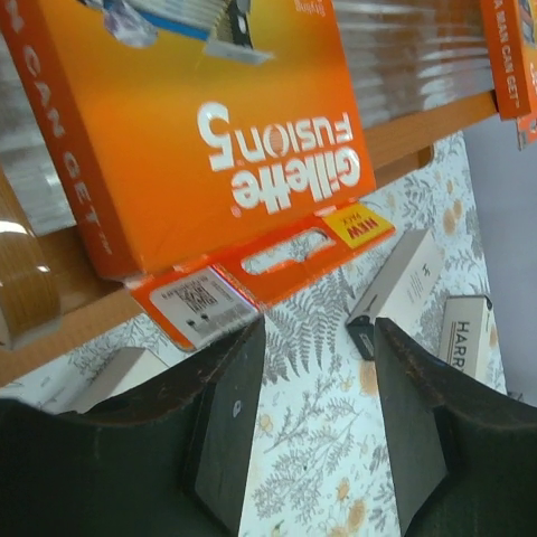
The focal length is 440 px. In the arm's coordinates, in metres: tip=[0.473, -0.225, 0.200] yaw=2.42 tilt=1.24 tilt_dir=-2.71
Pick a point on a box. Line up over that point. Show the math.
Box: at (396, 295)
Spot straight below the gripper: (114, 332)
Offset right in the picture ≈ 0.281 m
Offset up in the picture ≈ 0.046 m
Picture right, in the arm's axes = (cos(yaw), sin(yaw)) = (cos(2.42), sin(2.42)) = (-0.751, 0.661)
Picture up, in the arm's axes = (-sin(yaw), cos(yaw)) = (-0.661, -0.751)
Move = offset right · picture right + offset up · picture up = 0.281 · (-0.751, 0.661) + 0.046 · (-0.661, -0.751) = (-0.241, 0.151) m
Goal = tip + move = (0.473, -0.225) + (-0.241, 0.151) = (0.232, -0.074) m
Length of the move = √((-0.241)² + 0.151²) = 0.284 m
Lined up before moving (within 0.02 m)? 0.284 ≥ 0.02, so no
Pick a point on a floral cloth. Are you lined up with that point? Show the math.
Floral cloth: at (320, 480)
Spot straight below the gripper: (114, 332)
Offset right in the picture ≈ 0.214 m
Offset up in the picture ≈ -0.129 m
Picture right, in the arm's axes = (cos(yaw), sin(yaw)) = (cos(2.42), sin(2.42)) = (-0.751, 0.661)
Picture up, in the arm's axes = (-sin(yaw), cos(yaw)) = (-0.661, -0.751)
Move = offset right · picture right + offset up · picture up = 0.214 · (-0.751, 0.661) + (-0.129) · (-0.661, -0.751) = (-0.075, 0.238) m
Goal = tip + move = (0.473, -0.225) + (-0.075, 0.238) = (0.398, 0.013) m
Length of the move = √((-0.075)² + 0.238²) = 0.250 m
Lined up (within 0.02 m)? 0.250 ≥ 0.02, so no
